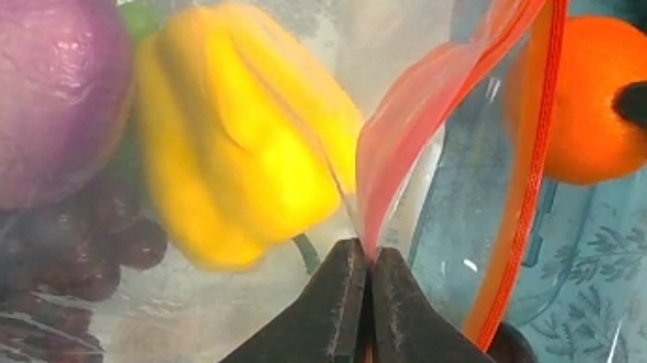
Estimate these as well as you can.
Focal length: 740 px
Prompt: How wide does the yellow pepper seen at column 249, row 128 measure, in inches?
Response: Around 2.8 inches

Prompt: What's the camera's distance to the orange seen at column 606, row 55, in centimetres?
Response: Around 30.1 centimetres

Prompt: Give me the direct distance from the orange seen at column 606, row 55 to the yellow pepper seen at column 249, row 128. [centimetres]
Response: Around 15.5 centimetres

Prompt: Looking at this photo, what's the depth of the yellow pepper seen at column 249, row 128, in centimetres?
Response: Around 23.4 centimetres

